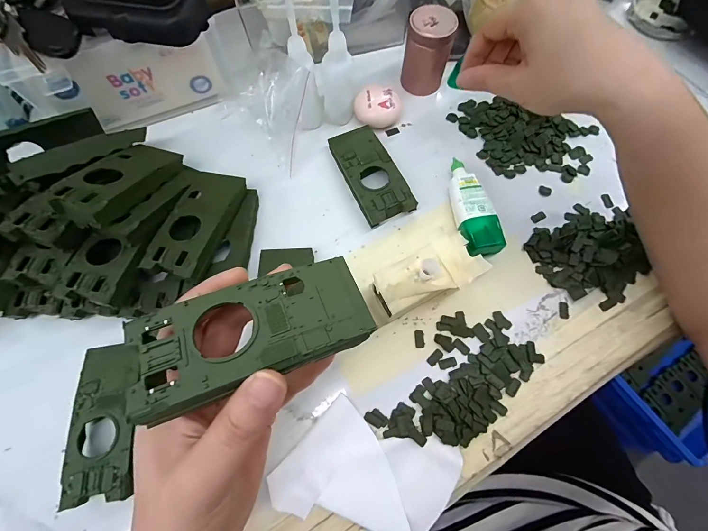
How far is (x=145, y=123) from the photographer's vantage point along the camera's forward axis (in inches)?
13.29

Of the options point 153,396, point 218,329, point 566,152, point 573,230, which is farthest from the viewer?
point 566,152

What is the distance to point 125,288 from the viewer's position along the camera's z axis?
249 mm

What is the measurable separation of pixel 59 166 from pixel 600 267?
0.452m

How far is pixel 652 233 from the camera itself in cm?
24.1

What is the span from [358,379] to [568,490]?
0.280 m

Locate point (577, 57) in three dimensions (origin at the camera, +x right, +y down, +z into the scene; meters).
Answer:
(0.139, -0.130, 0.200)

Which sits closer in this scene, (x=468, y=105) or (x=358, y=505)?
(x=358, y=505)

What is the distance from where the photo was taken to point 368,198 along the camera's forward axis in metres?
0.286

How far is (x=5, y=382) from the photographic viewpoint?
0.914ft

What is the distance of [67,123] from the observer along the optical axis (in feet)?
0.935

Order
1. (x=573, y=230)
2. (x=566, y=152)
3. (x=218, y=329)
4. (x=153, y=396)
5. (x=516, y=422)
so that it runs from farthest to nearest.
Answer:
1. (x=566, y=152)
2. (x=573, y=230)
3. (x=516, y=422)
4. (x=218, y=329)
5. (x=153, y=396)

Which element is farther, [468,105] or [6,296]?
[468,105]

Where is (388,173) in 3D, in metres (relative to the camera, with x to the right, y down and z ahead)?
(0.032, -0.085, 0.296)

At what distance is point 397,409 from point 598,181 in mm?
287

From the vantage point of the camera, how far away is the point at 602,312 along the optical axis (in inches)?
10.55

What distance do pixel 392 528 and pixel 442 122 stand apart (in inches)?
14.04

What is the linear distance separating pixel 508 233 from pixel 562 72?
0.129 metres

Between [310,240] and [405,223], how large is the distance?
0.294ft

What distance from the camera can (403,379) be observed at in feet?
0.835

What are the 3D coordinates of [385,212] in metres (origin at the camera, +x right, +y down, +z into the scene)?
(0.027, -0.047, 0.282)

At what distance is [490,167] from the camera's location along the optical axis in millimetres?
319

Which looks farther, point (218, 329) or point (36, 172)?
point (36, 172)
